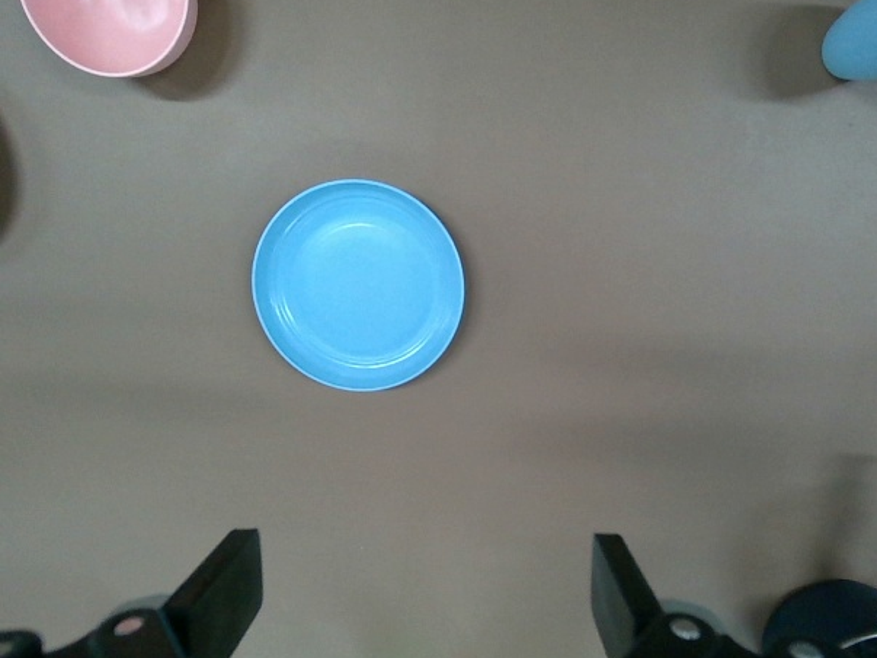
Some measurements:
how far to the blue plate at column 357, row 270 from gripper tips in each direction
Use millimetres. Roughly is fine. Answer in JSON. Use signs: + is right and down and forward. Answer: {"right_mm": -93, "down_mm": -84, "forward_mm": 389}
